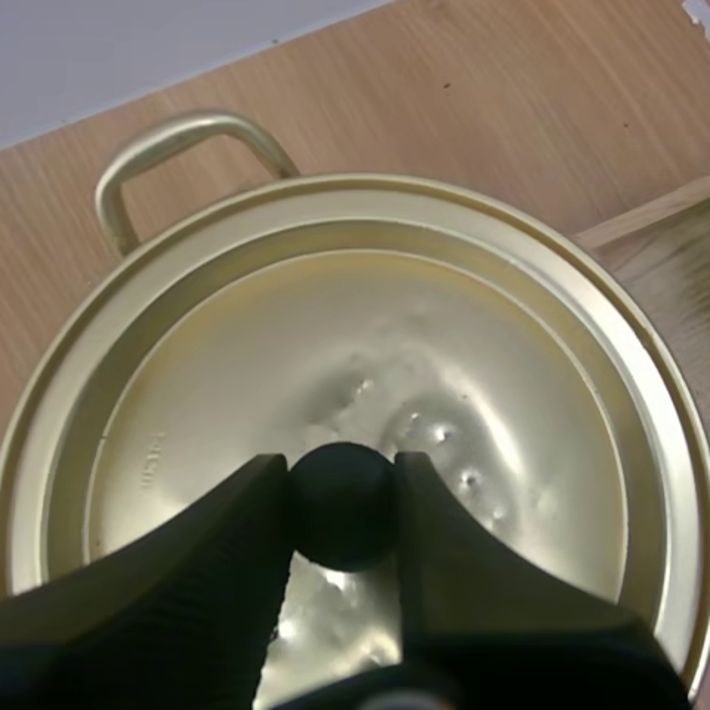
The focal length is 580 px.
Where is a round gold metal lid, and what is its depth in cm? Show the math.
Location: (389, 314)
Edges: (40, 367), (708, 457)
Size in pixels = sqrt((708 - 40)**2 + (457 - 367)**2) = 674 px
Physical size ~ 17.1 cm
Depth = focal length * physical size / size in pixels = 580 * 17.1 / 674 = 14.7 cm
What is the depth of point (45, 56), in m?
0.259
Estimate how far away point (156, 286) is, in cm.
15.1
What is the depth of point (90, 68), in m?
0.258
